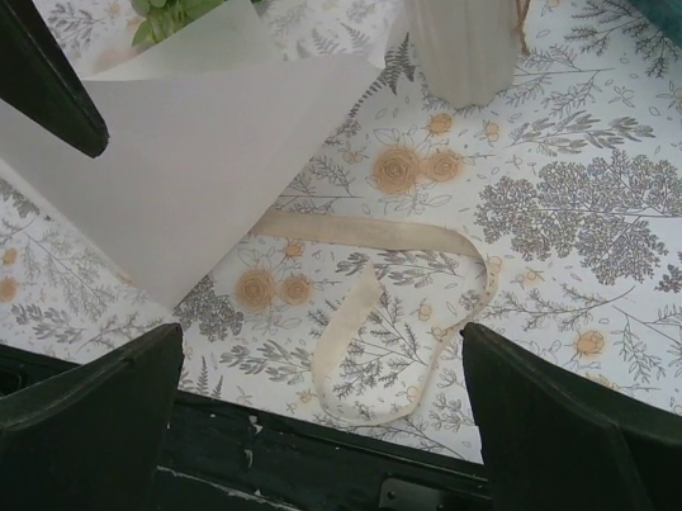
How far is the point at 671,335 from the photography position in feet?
1.23

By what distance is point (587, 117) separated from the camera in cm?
41.4

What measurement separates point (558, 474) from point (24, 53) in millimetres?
164

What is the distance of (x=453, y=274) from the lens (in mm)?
424

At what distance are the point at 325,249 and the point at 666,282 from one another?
0.27m

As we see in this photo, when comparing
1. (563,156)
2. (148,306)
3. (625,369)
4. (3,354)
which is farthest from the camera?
(3,354)

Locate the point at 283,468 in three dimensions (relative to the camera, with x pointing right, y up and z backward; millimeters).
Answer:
(-52, -192, -440)

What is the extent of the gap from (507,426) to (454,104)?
375 millimetres

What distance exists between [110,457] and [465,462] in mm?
358

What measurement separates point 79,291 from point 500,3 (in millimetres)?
481

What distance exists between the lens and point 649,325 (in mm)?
379

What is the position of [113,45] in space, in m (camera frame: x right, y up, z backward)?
(-0.263, 0.243, -0.569)

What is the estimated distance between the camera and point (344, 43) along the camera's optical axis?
48.6 cm

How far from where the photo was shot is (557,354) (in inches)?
15.46

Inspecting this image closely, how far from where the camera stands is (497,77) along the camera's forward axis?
15.97 inches

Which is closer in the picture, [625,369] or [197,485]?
[625,369]

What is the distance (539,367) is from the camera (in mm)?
106

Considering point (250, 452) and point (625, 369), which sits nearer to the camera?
point (625, 369)

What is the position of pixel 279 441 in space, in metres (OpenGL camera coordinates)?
(-0.056, -0.169, -0.445)

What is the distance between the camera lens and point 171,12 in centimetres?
51.1

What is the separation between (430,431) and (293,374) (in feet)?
0.42

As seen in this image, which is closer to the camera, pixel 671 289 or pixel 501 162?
pixel 671 289

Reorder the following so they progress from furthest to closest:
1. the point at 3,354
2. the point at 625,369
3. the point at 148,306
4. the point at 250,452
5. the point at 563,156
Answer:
the point at 3,354, the point at 148,306, the point at 250,452, the point at 563,156, the point at 625,369
